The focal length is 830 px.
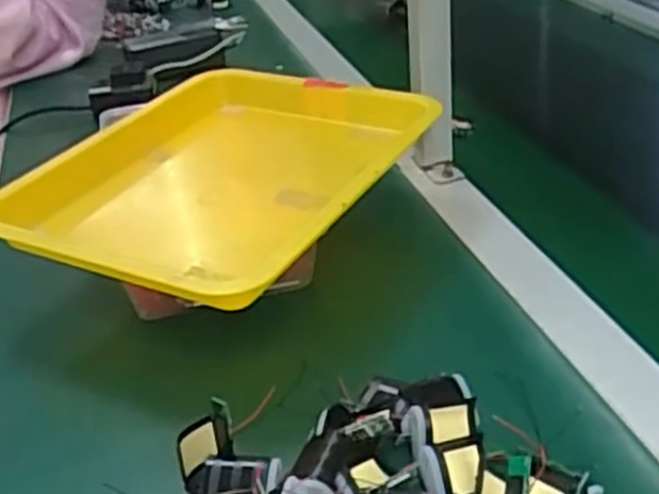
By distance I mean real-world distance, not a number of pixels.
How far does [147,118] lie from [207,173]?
102 millimetres

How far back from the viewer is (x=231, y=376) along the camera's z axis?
0.577 m

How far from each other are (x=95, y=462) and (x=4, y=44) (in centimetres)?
75.8

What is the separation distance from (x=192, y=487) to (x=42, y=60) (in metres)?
0.802

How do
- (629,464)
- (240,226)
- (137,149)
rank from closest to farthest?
1. (629,464)
2. (240,226)
3. (137,149)

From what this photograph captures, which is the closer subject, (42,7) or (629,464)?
(629,464)

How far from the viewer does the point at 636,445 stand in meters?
0.469

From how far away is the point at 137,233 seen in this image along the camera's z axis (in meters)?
0.600

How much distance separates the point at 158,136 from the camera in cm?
74.3

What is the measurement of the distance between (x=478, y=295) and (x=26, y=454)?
32.7 cm

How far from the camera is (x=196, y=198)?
2.134 feet

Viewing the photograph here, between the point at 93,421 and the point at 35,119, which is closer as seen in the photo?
the point at 93,421

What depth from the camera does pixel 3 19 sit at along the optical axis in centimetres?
104.5

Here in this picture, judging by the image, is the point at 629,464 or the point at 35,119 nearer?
the point at 629,464

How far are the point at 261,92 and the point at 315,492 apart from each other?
45.5cm

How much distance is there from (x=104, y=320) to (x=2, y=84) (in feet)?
2.099

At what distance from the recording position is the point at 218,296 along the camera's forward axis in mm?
507

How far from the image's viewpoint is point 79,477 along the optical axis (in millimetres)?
493

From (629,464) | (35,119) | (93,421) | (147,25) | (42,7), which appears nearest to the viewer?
(629,464)

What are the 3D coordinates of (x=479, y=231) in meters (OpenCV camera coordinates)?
(0.128, -0.013, 0.706)

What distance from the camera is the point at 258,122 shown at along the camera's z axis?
78.9 centimetres

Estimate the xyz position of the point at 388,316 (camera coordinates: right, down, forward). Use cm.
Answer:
(4.3, 5.2, 61.2)

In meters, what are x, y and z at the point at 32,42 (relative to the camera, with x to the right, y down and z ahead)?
(-0.396, -0.273, 1.095)
